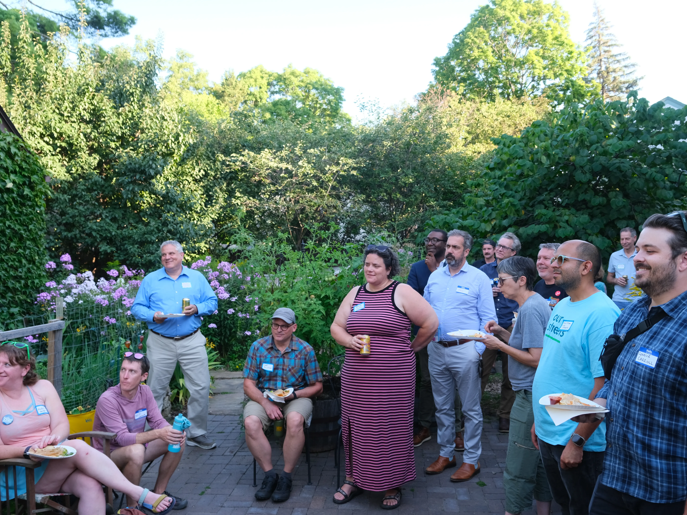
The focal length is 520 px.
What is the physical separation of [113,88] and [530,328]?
12.2 meters

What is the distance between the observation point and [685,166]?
21.7 ft

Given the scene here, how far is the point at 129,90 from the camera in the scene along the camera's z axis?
12488mm

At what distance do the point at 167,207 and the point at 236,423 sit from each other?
8486 mm

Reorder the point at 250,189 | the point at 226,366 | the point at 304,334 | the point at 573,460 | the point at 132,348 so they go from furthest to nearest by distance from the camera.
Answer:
the point at 250,189 → the point at 226,366 → the point at 132,348 → the point at 304,334 → the point at 573,460

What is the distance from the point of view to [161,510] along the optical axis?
3451mm

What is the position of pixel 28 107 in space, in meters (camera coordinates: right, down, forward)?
(-7.07, -3.37, 11.74)

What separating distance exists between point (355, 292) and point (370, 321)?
0.33 metres

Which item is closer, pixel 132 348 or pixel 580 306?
pixel 580 306

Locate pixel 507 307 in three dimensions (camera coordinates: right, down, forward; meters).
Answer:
(1.72, 0.52, 5.39)

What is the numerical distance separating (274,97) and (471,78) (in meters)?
15.5

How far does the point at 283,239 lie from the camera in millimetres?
7125

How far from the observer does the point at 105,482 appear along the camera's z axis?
3.34 meters

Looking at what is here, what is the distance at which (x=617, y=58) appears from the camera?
39.2m

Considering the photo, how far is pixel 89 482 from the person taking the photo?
3305 millimetres

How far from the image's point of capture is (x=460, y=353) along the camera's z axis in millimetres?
4125

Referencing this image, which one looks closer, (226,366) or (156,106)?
(226,366)

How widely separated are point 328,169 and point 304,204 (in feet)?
3.98

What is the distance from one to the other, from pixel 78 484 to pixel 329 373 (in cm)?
216

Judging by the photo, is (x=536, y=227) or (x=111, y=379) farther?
(x=536, y=227)

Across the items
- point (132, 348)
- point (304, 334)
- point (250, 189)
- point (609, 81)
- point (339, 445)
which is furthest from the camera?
point (609, 81)

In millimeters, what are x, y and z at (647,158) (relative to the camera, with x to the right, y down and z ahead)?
(3928, -1285, 6618)

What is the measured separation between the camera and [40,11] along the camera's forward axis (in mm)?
18151
